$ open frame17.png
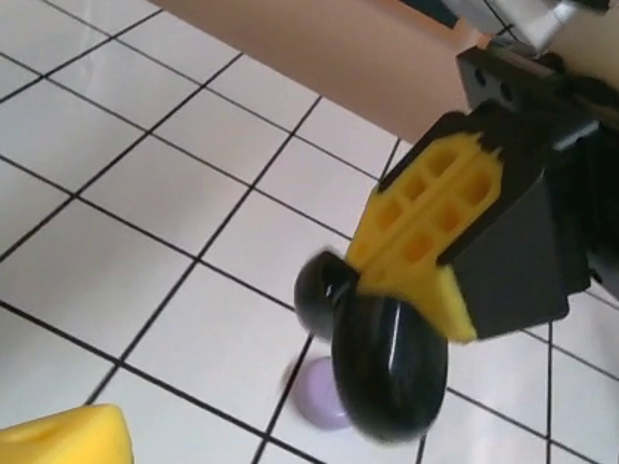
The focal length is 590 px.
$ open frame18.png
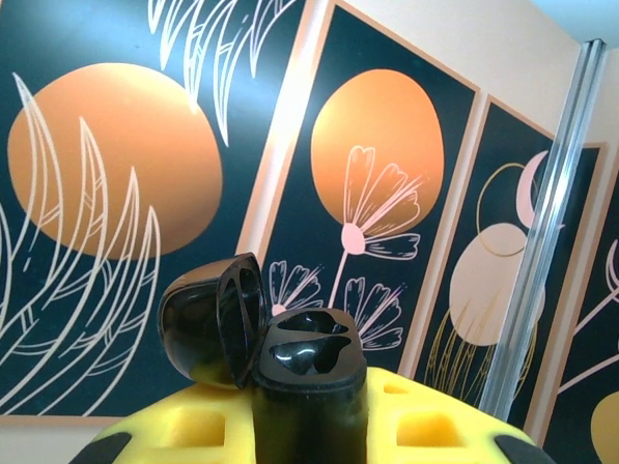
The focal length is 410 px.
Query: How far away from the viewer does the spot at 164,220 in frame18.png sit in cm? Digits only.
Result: 50.6
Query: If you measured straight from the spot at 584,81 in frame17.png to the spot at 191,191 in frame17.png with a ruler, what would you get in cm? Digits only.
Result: 36.2
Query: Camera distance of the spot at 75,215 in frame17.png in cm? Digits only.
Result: 43.2
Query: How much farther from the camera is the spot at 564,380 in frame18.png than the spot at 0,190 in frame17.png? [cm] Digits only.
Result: 33.3
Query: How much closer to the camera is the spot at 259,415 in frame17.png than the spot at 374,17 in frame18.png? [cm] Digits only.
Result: 24.2
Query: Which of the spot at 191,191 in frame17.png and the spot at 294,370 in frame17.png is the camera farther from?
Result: spot at 191,191 in frame17.png
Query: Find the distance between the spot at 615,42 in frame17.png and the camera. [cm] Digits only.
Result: 15.1
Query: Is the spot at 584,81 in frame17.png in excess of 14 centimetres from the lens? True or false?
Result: True
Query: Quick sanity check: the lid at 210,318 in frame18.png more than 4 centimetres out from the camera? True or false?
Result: True
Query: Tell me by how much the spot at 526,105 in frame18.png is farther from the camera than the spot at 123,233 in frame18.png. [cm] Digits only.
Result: 31.9
